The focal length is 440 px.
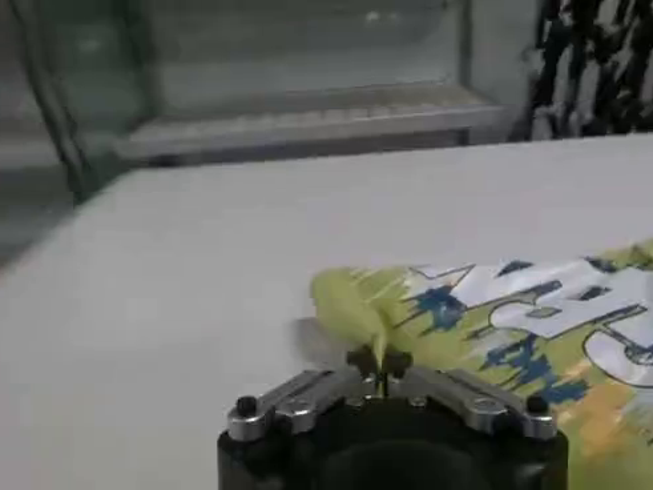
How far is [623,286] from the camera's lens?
273mm

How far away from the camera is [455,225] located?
38.7cm

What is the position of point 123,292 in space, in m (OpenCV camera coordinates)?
(-0.154, 0.036, 0.341)

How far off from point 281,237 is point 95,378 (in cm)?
18.6

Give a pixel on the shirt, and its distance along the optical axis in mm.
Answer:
[563, 346], 235 mm

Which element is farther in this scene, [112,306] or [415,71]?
[415,71]

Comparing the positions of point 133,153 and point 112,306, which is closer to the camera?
point 112,306

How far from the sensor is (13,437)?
229 millimetres

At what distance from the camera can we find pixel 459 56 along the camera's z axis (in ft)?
4.094

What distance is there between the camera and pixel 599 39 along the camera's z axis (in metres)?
0.989

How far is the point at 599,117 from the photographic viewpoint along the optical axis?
1025 mm

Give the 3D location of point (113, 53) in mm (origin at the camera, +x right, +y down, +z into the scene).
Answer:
(-515, -464, 1096)

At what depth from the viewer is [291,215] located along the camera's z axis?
1.436ft

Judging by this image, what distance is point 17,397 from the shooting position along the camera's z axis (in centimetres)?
25.4

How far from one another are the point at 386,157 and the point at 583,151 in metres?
0.244

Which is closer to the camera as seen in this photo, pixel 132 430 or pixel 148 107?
pixel 132 430

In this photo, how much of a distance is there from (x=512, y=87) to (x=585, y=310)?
0.821 meters

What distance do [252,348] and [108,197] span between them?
347 mm
